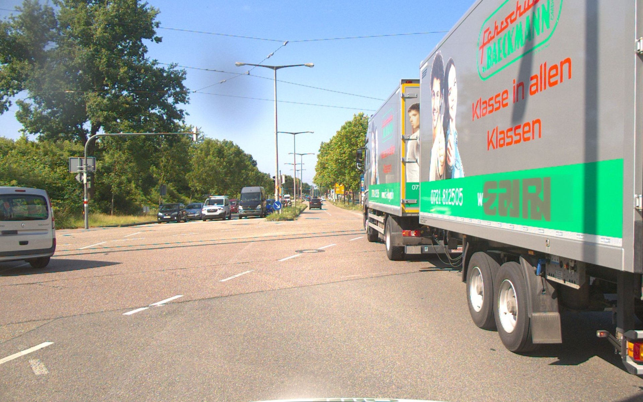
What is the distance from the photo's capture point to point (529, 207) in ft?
15.8

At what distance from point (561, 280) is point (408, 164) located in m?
6.26

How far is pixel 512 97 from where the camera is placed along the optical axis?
5184mm

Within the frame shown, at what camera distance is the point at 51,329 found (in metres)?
6.77

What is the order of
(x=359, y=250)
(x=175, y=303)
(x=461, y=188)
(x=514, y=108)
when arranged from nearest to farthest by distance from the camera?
1. (x=514, y=108)
2. (x=461, y=188)
3. (x=175, y=303)
4. (x=359, y=250)

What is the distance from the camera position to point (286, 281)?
32.9ft

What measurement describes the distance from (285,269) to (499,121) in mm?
6936

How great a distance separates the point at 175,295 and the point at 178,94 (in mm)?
45206

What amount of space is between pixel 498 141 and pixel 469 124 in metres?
1.03

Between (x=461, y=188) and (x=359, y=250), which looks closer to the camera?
(x=461, y=188)

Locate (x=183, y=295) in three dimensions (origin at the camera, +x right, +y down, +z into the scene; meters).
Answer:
(-2.35, 1.53, 8.89)

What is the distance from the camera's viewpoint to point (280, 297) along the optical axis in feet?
27.8

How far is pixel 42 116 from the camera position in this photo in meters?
50.4

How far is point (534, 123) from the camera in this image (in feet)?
15.4

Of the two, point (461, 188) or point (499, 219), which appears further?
point (461, 188)

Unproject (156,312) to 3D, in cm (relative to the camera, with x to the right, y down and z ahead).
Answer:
(-239, 153, 757)

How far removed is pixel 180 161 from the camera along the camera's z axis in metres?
60.5

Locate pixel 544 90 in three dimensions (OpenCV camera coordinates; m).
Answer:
(1.80, -0.84, 4.46)

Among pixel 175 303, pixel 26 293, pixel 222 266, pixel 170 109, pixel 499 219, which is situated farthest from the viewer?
pixel 170 109

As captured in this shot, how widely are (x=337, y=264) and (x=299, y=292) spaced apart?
137 inches

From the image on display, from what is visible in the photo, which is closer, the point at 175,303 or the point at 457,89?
the point at 457,89

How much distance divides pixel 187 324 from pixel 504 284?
3.81 meters

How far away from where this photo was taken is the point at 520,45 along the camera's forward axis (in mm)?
4998
